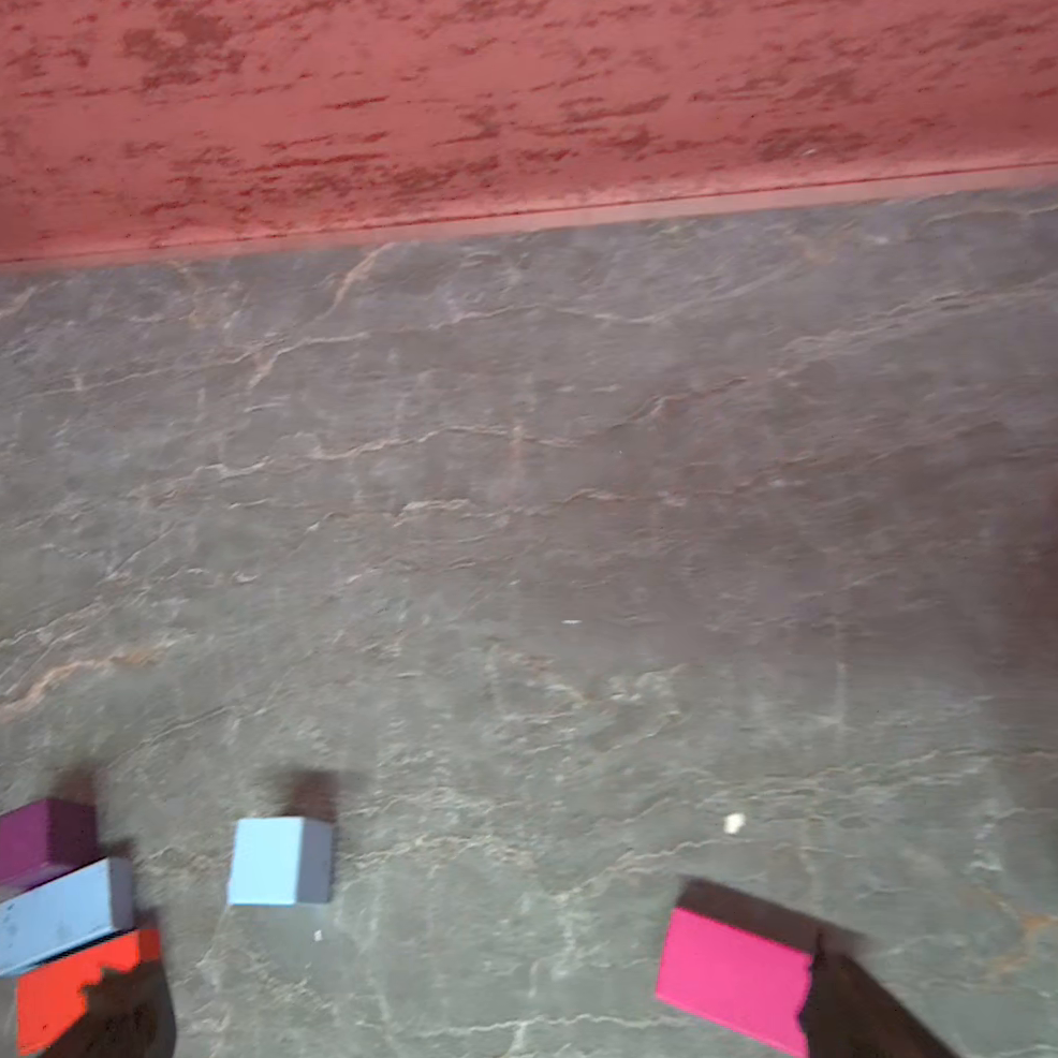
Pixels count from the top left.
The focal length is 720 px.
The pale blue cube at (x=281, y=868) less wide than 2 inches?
yes
